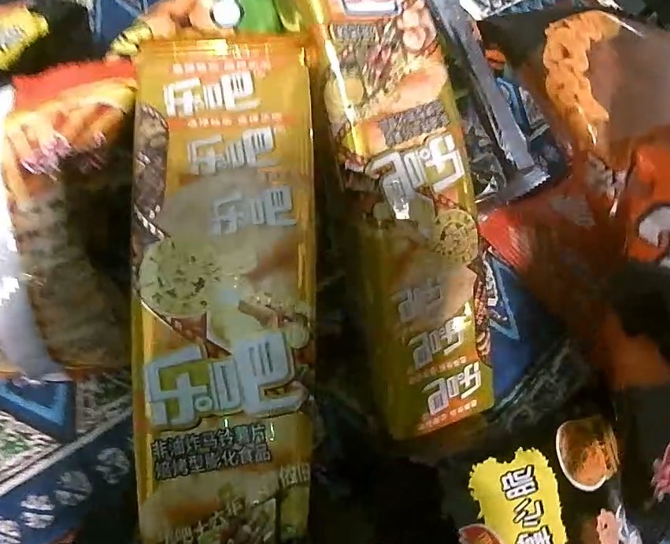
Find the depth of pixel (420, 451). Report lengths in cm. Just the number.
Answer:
13.1
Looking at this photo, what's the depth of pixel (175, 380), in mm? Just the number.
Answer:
79
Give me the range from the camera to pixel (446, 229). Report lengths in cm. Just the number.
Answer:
11.7
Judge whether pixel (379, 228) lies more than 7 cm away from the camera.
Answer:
yes
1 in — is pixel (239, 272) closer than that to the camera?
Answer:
no
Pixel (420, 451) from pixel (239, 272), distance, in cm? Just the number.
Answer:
8.1
